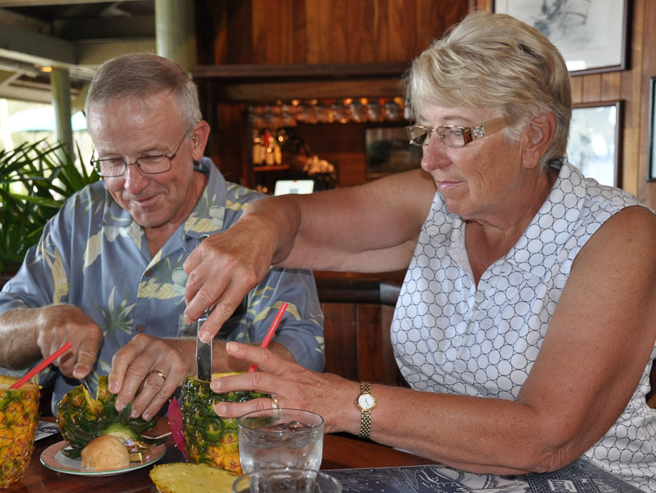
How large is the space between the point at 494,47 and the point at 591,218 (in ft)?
1.20

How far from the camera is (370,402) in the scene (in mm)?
1098

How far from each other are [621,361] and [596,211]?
1.02ft

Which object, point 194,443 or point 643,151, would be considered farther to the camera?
point 643,151

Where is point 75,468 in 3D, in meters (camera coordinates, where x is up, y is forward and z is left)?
(-0.33, 1.05, 0.37)

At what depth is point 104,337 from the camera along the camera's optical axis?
1.74m

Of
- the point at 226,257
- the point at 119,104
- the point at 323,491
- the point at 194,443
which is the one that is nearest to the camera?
the point at 323,491

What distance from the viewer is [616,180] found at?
396 cm

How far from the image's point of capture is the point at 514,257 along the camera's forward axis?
146 cm

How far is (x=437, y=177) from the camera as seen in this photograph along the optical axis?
146 cm

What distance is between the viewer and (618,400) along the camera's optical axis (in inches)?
47.3

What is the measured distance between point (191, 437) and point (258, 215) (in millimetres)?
533

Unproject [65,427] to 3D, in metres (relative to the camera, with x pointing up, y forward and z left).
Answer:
(-0.28, 1.10, 0.41)

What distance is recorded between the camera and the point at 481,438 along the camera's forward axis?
1090 millimetres

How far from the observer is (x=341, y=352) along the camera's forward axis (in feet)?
8.31

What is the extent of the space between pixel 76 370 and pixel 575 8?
3.62 meters

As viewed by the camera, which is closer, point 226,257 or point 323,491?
point 323,491

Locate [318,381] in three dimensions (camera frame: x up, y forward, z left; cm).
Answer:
(-20, 109, 2)

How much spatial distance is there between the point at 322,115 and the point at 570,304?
4.77m

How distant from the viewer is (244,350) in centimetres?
102

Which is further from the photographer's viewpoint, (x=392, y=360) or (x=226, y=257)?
(x=392, y=360)

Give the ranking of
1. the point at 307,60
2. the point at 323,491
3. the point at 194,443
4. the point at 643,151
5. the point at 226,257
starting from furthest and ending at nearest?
1. the point at 307,60
2. the point at 643,151
3. the point at 226,257
4. the point at 194,443
5. the point at 323,491

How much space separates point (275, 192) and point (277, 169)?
959 millimetres
